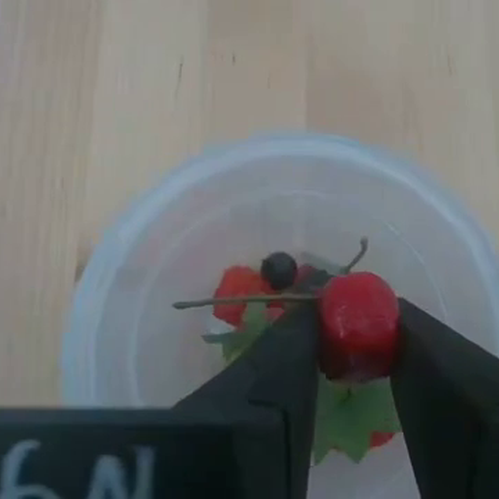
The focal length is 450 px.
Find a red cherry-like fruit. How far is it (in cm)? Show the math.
Position in the image: (355, 326)
Edge pixels: (357, 273), (363, 380)
Size in pixels = √((363 - 357)² + (380 - 273)²) = 107 px
Actual size ≈ 2.1 cm
Depth = focal length × actual size / size in pixels = 450 × 2.1 / 107 = 8.8 cm
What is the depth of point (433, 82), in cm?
21.9
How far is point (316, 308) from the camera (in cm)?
9.4
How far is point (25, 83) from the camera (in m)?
0.193
